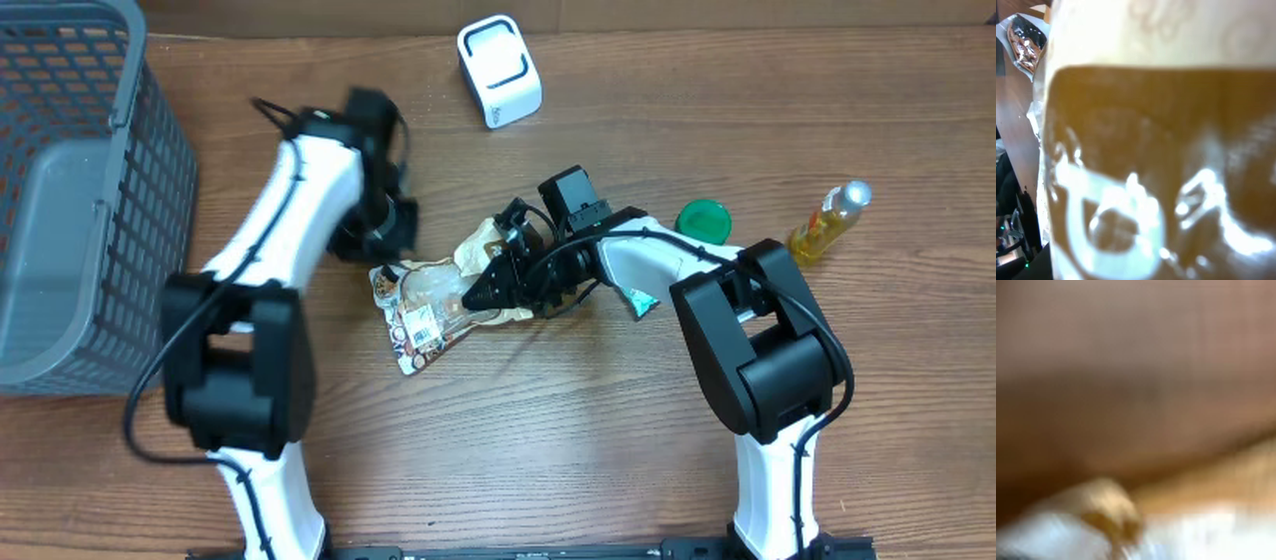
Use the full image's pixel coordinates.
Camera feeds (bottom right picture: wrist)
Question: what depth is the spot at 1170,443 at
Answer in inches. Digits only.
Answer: 5.8

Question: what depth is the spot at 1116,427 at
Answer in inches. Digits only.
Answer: 5.7

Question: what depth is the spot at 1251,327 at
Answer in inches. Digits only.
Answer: 5.6

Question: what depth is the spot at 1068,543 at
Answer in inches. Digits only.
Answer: 5.9

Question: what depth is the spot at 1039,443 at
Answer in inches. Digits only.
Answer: 5.6

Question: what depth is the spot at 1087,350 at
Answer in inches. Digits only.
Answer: 5.3

